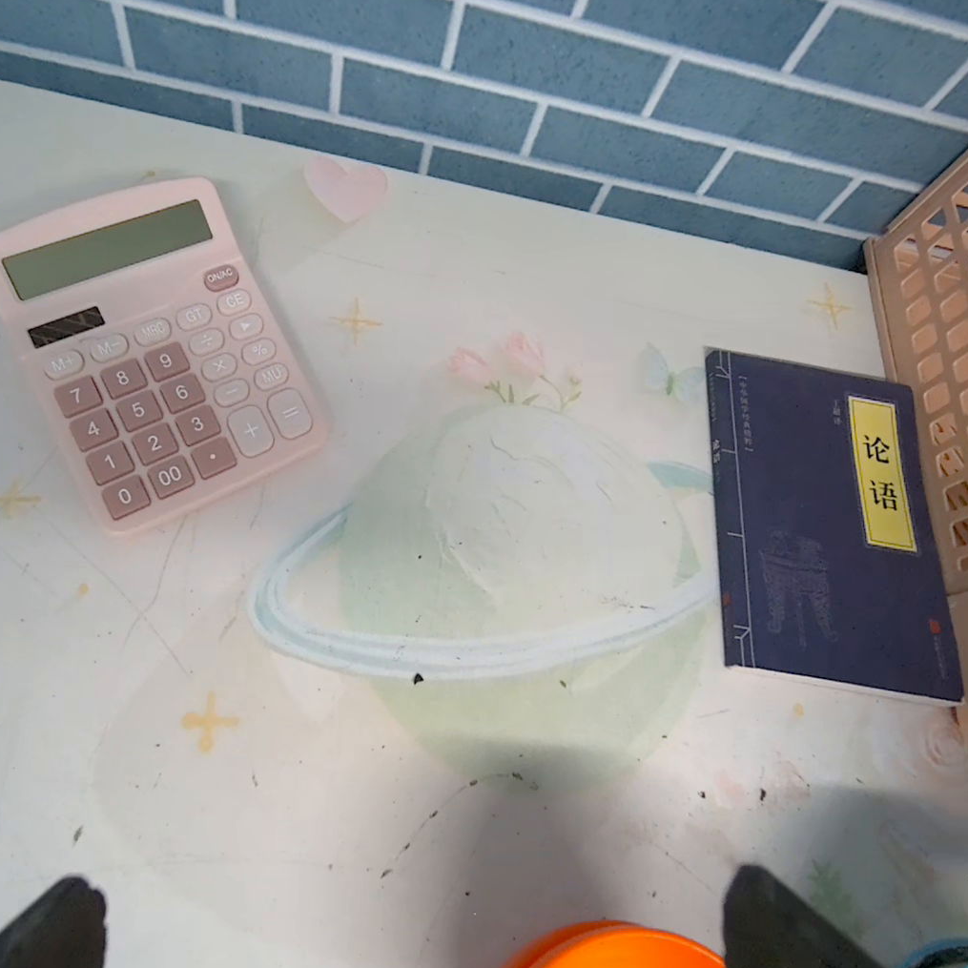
To line up with the navy book at pixel 827,554, the gripper must shift right.
Lining up the fingers on the pink calculator at pixel 166,379 means moving them 11.7cm to the left and 0.4cm up.
For the fingertips to be even with the pink calculator at pixel 166,379, the arm must advance 24.0cm.
